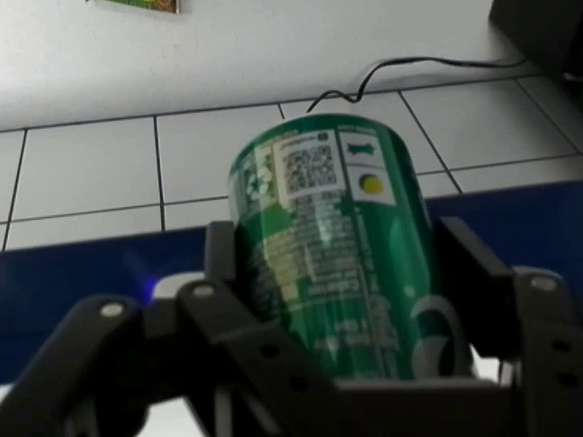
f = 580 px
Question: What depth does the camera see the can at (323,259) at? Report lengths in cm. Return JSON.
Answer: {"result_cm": 14.1}

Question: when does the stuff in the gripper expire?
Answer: Can't tell from this photo, no expiry date is readable.

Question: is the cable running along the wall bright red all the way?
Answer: No, the cable by the wall is black.

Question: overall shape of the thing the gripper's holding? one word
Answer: Cylindrical

